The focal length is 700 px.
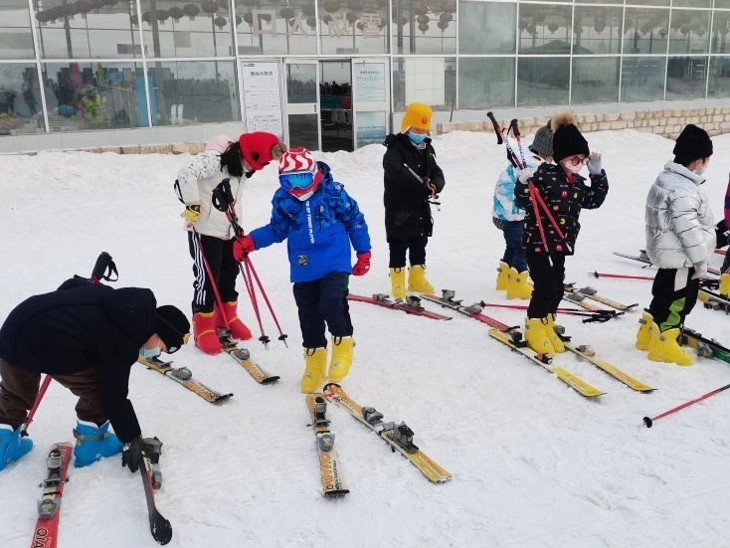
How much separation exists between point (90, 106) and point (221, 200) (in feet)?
34.5

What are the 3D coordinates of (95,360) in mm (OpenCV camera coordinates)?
(-1455, 472, 3958)

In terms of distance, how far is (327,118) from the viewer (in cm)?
1716

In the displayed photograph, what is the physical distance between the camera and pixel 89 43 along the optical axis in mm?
14573

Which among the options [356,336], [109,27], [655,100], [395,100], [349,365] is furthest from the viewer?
[655,100]

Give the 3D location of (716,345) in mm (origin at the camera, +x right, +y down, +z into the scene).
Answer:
(2819, 575, 5393)

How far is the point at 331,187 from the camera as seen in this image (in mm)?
4944

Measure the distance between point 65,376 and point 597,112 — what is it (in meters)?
18.6

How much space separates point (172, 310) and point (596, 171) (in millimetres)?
3155

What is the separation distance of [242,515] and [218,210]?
285 centimetres

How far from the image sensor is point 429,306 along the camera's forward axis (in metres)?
6.93

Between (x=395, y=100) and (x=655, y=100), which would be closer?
(x=395, y=100)

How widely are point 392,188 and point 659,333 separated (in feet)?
9.17

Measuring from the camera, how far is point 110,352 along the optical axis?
3813 millimetres

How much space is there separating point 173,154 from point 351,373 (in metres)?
10.8

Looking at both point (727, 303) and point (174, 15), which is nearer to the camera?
point (727, 303)

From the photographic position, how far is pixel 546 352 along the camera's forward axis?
5.51 m

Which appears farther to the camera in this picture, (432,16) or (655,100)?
(655,100)

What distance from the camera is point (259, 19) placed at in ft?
51.8

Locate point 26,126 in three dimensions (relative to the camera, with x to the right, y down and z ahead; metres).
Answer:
(-6.56, -2.87, 14.34)

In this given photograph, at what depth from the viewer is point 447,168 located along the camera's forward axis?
594 inches

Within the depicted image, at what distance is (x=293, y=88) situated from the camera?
16.4 metres

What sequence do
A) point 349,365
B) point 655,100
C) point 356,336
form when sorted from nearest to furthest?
1. point 349,365
2. point 356,336
3. point 655,100
